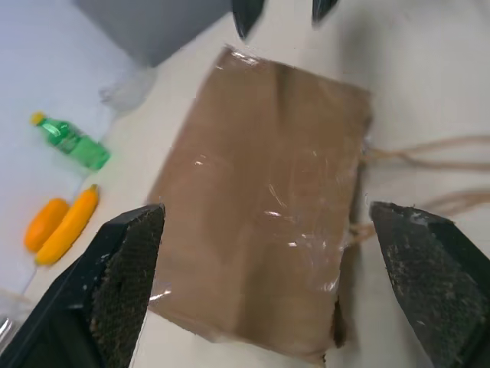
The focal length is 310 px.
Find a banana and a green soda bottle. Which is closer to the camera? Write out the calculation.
Banana: pixel (63, 237), depth ≈ 52.3 cm
Green soda bottle: pixel (63, 136), depth ≈ 60.6 cm
Compare the depths: 52.3 < 60.6
Closer to the camera: banana
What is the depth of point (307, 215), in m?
0.183
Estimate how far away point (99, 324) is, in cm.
6.0
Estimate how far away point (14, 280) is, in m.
0.555
